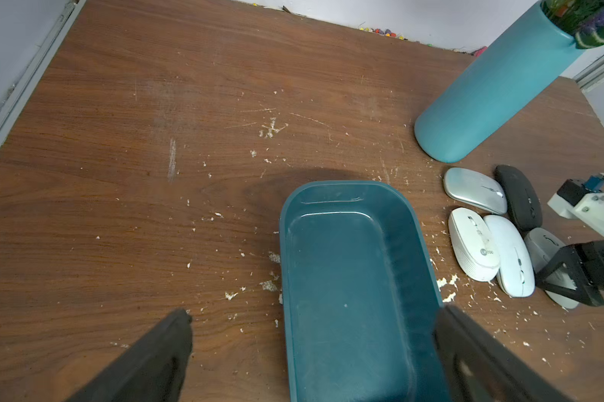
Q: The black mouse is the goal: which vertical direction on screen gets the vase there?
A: down
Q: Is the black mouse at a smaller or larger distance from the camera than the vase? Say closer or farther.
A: farther
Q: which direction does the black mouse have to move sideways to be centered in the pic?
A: left
